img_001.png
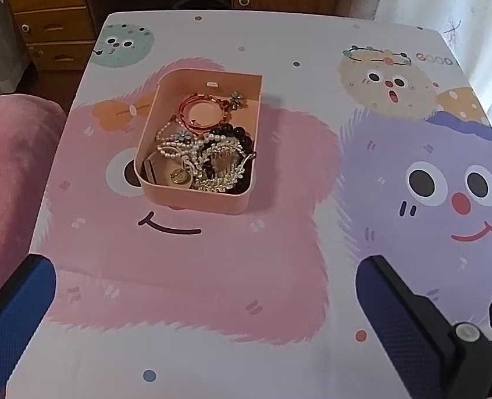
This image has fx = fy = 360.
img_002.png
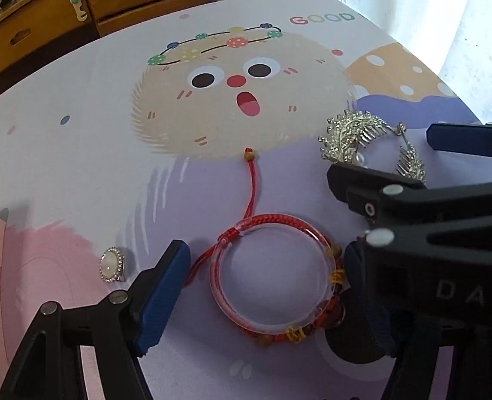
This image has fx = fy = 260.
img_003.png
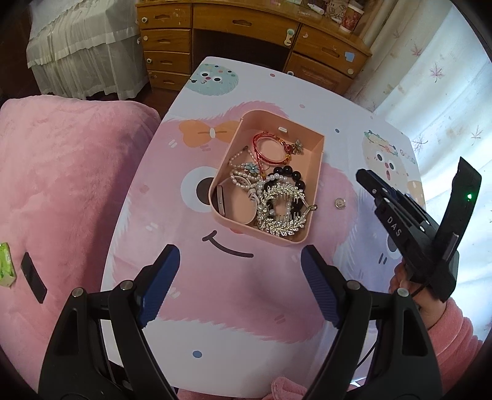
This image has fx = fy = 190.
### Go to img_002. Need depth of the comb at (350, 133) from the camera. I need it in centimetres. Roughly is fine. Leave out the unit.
14

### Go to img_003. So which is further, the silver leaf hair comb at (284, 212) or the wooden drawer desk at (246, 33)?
wooden drawer desk

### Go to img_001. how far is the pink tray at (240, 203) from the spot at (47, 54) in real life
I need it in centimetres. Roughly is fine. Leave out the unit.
126

